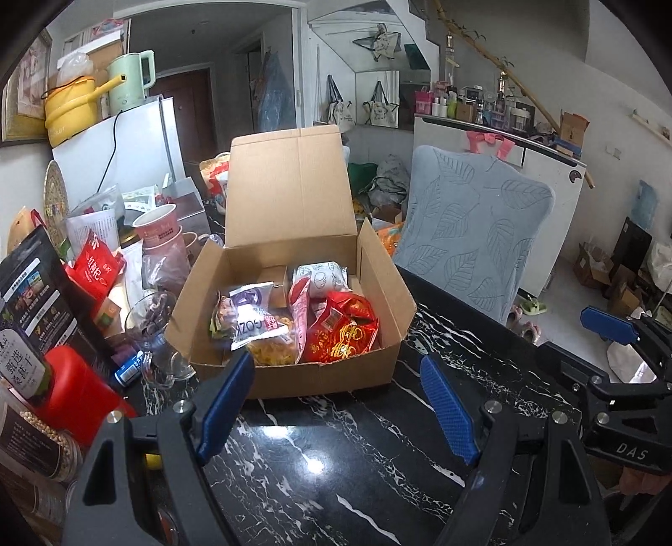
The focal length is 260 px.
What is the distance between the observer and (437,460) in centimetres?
22.3

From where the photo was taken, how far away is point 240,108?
7.962 feet

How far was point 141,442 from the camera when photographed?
55mm

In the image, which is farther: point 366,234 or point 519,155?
point 519,155

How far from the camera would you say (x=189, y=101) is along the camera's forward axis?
243.2cm

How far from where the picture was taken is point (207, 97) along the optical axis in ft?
8.44

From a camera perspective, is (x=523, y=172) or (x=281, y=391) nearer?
(x=281, y=391)

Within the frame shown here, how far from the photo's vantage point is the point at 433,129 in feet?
4.50

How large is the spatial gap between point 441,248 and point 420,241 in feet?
0.22

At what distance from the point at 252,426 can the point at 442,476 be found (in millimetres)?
229

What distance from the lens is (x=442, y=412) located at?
0.283 ft

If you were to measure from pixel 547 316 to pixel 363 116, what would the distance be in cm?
223.8

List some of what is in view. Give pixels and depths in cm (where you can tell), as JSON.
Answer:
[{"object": "yellow crisp bag", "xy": [273, 351], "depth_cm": 29.6}, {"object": "red pouch", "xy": [95, 265]}, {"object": "red foil snack bag", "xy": [340, 332], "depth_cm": 33.2}, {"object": "grey-blue leaf-patterned chair", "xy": [471, 235], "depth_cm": 64.3}, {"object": "brown cardboard box", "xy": [294, 336], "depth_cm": 29.0}, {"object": "white-and-purple packet", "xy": [252, 311], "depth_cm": 28.4}]

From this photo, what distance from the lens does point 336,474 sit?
220 millimetres

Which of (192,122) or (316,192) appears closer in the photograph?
(316,192)

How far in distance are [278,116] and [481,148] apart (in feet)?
5.07

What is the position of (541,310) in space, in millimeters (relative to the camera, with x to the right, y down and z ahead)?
(1359, 172, 1290)

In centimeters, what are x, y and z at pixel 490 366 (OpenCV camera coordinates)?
(22.7, 12.0, 31.4)
